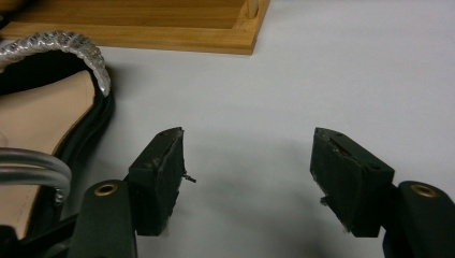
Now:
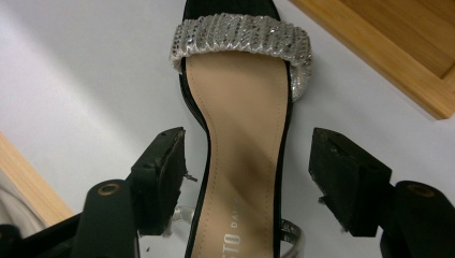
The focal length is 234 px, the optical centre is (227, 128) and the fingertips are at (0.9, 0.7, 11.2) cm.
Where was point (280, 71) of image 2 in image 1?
[84, 78]
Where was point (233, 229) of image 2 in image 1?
out of view
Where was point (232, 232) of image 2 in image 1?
out of view
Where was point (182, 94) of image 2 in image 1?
out of view
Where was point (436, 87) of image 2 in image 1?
[229, 34]
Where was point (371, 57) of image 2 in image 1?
[170, 41]
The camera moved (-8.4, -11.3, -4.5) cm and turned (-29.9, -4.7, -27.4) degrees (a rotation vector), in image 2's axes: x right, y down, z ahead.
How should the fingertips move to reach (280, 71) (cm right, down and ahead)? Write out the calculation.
Match in image 1: (84, 78)
Lens distortion: small
Without the rotation = (84, 78) rotated by (29.9, 4.7, 27.4) degrees = (145, -160)
Parallax in y = -160 - 71 = -231 px
Pixels from centre = -160 - 128 = -288 px
Depth = (focal length * move down - pixels from centre * move ahead) / parallax = (234 * (-11.3) - (-288) * (-4.5)) / (-231) = (-2644.2 - 1296) / (-231) = -3940.2 / (-231) = 17.1 cm
Right of the camera = (x - centre x) * depth / focal length = (280 - 227) * 17.1 / 234 = 3.9 cm
Down from the camera = (y - centre y) * depth / focal length = (71 - 128) * 17.1 / 234 = -4.2 cm
Offset = (right, down, depth) - fingertips = (3.9, -4.2, 17.1) - (0.9, 0.7, 11.2) = (3.0, -4.9, 5.9) cm
Between the fingers? no
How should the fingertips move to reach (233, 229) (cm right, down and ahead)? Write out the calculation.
Match in image 1: out of view, so can't triangulate
Depth by eye ~ 13.2 cm
Right of the camera = (x - centre x) * depth / focal length = (233 - 227) * 13.2 / 234 = 0.3 cm
Down from the camera = (y - centre y) * depth / focal length = (229 - 128) * 13.2 / 234 = 5.7 cm
Offset = (right, down, depth) - fingertips = (0.3, 5.7, 13.2) - (0.9, 0.7, 11.2) = (-0.6, 5.0, 2.0) cm
Between the fingers? no
